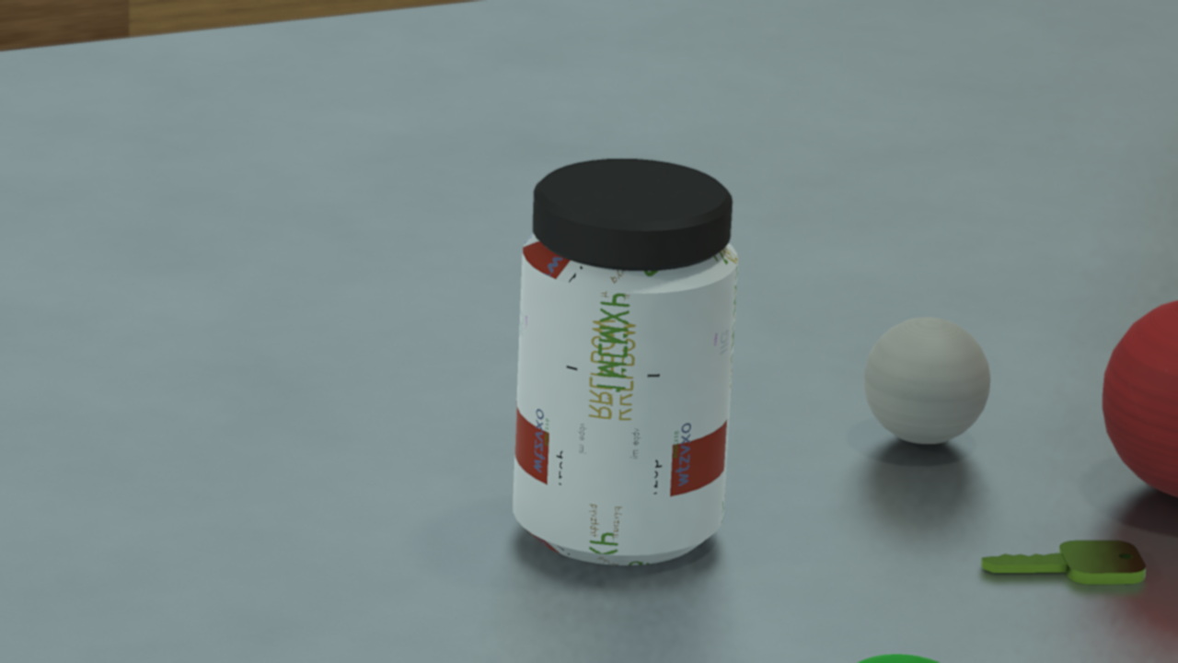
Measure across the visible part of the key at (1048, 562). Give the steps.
Actual size: about 4.8 cm
Edges: (981, 562), (1143, 562)
Size in pixels = 1143 - 981 = 162 px
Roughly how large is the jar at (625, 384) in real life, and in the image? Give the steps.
Actual size: about 11.9 cm
Edges: (618, 565), (634, 158)
Size in pixels = sqrt((634 - 618)^2 + (565 - 158)^2) = 407 px
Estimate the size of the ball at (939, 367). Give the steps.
Actual size: about 3.9 cm
Edges: (882, 425), (971, 336)
Size in pixels = sqrt((971 - 882)^2 + (425 - 336)^2) = 126 px
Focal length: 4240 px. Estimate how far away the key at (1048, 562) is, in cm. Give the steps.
Depth = focal length * actual size / size in pixels = 4240 * 4.8 / 162 = 125.6 cm
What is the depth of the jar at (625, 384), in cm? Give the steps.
Depth = focal length * actual size / size in pixels = 4240 * 11.9 / 407 = 124.0 cm
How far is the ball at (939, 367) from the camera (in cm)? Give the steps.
Depth = focal length * actual size / size in pixels = 4240 * 3.9 / 126 = 131.2 cm
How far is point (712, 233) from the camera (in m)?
1.211
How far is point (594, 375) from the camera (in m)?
1.214
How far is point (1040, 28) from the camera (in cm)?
174.4
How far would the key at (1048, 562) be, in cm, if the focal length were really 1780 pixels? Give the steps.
Depth = focal length * actual size / size in pixels = 1780 * 4.8 / 162 = 52.7 cm
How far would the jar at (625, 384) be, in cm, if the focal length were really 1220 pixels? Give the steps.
Depth = focal length * actual size / size in pixels = 1220 * 11.9 / 407 = 35.7 cm
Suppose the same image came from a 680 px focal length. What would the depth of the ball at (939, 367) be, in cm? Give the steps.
Depth = focal length * actual size / size in pixels = 680 * 3.9 / 126 = 21.0 cm
